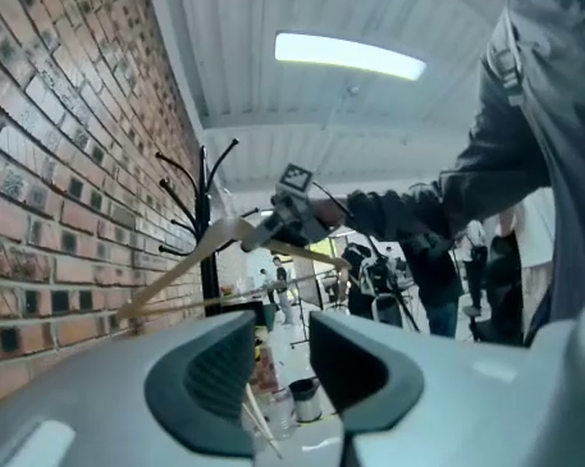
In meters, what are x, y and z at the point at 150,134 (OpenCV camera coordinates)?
(-0.590, -0.411, 0.624)

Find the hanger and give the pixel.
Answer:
(201, 243)

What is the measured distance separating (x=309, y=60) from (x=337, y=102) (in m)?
1.069

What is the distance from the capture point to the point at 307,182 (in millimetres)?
342

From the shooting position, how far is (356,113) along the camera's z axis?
2157 mm

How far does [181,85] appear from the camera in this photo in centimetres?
97.4

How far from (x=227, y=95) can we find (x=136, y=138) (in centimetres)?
156.2

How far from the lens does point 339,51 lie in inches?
38.50

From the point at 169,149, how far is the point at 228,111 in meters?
1.376

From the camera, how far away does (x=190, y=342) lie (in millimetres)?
61

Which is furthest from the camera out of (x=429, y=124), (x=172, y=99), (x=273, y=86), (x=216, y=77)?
(x=429, y=124)

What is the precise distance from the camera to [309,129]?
6.930 feet

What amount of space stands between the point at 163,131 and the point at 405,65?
1.729m

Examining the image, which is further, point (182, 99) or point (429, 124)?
point (429, 124)

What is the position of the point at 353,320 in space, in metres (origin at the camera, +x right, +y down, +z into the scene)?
(0.028, 0.040, 0.083)

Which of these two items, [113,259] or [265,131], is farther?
[265,131]

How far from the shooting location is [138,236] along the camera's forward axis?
54.3 cm

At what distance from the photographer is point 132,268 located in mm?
486
